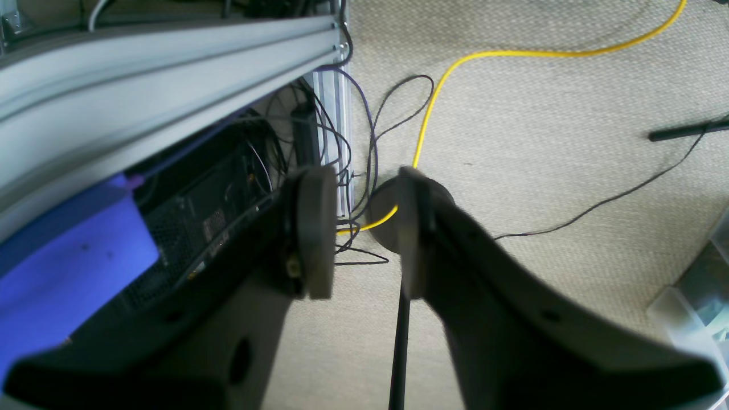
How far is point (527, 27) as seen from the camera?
1.634ft

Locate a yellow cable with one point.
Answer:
(512,53)

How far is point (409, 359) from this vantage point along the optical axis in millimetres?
1058

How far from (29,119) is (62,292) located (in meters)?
0.070

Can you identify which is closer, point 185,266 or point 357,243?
point 185,266

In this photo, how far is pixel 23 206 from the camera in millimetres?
120

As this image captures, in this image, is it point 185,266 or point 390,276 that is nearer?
point 185,266

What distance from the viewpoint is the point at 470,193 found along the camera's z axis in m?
0.676

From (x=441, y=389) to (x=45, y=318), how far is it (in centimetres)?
124.9

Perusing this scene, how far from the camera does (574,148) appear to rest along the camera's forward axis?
1.932 feet

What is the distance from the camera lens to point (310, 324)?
1.043m

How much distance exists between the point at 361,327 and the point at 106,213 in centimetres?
96.6

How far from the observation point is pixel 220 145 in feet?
1.877

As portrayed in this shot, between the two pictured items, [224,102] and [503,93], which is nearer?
[224,102]

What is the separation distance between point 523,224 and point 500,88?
12.14 inches

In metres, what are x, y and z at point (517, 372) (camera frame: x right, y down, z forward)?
(0.028, 0.031, 0.057)

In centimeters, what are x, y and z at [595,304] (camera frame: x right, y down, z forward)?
(58.2, 25.2, 78.4)

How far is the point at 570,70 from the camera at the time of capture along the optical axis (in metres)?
0.520
